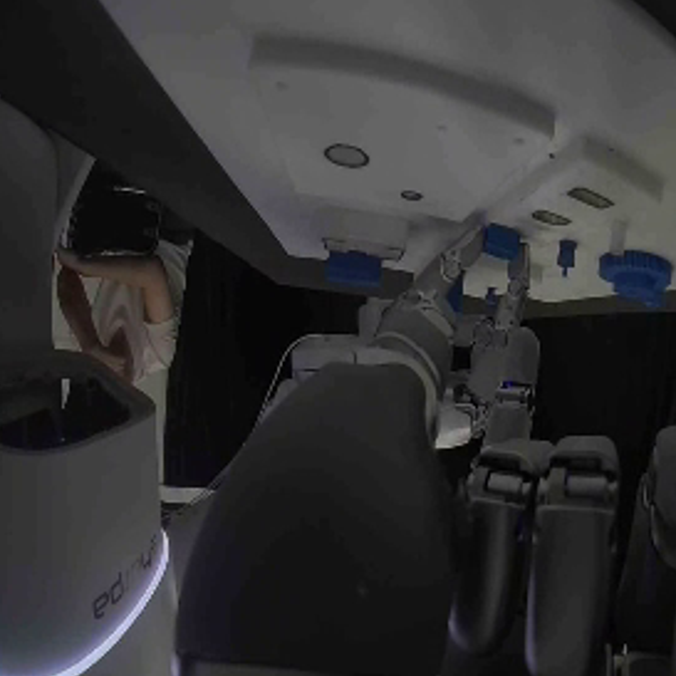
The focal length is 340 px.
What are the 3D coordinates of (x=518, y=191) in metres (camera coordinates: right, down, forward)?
(0.093, -0.067, 0.157)

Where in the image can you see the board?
(328,38)

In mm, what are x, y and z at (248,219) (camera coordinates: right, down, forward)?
(-90, -94, 328)

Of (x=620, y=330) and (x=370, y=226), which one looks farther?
(x=620, y=330)

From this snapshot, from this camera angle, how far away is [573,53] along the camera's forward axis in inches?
2.84

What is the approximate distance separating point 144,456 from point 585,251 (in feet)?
1.314

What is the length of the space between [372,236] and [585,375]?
3.149ft

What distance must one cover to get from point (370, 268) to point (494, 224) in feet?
0.530

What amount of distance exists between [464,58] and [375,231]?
0.531ft

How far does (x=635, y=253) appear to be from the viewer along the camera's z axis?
17.3cm

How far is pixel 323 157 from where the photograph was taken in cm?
16.3

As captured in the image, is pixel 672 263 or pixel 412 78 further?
pixel 672 263

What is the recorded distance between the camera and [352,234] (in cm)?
25.5

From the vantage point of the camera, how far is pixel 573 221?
156 mm

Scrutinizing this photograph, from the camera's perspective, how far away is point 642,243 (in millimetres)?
158

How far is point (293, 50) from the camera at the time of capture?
0.105 metres

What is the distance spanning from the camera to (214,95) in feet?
0.439

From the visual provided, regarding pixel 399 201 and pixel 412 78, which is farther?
pixel 399 201
